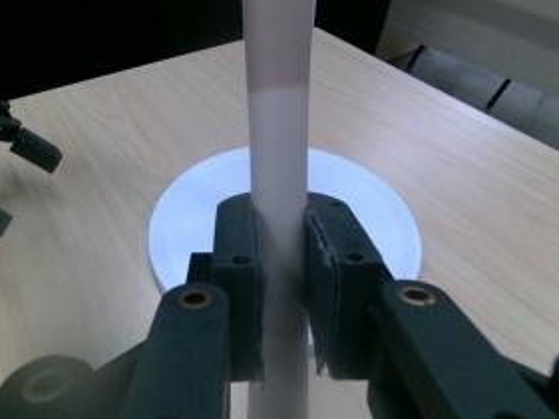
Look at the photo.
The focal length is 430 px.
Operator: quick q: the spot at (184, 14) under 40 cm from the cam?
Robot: No
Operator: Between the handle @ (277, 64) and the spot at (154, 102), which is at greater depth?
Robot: spot at (154, 102)
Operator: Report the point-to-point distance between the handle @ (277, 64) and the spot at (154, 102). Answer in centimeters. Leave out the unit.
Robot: 44.6
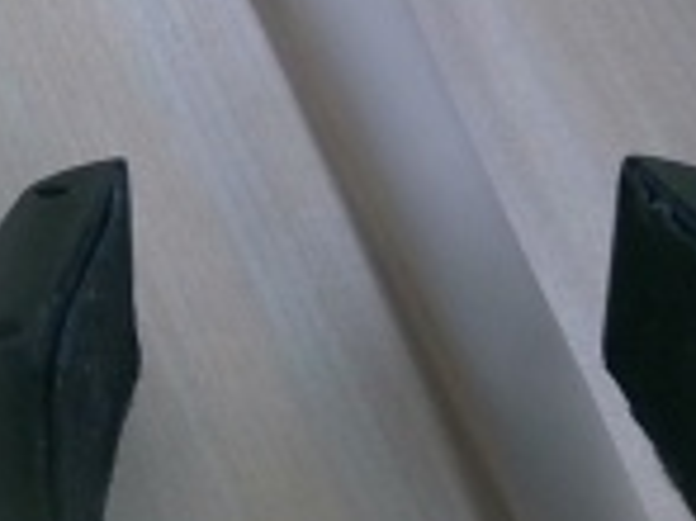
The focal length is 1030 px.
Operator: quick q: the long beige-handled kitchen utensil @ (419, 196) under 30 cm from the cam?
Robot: Yes
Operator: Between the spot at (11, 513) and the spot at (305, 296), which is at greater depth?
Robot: spot at (305, 296)
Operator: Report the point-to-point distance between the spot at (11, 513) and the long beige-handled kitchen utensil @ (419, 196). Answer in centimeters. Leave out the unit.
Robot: 8.2
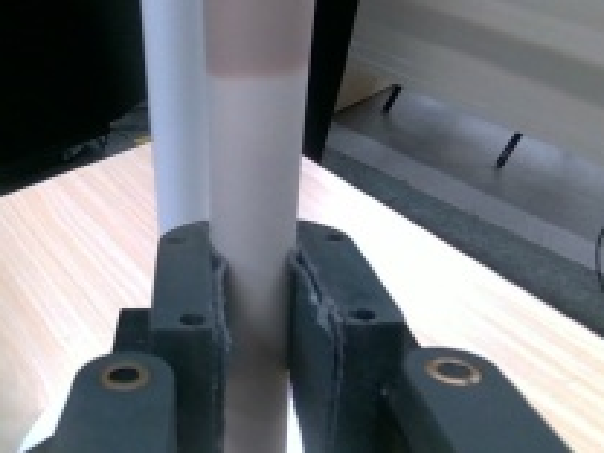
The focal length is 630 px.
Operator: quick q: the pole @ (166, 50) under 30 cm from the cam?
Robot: Yes
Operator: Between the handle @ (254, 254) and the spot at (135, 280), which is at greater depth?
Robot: spot at (135, 280)
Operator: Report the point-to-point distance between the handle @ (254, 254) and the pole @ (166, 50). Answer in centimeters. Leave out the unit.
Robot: 10.6
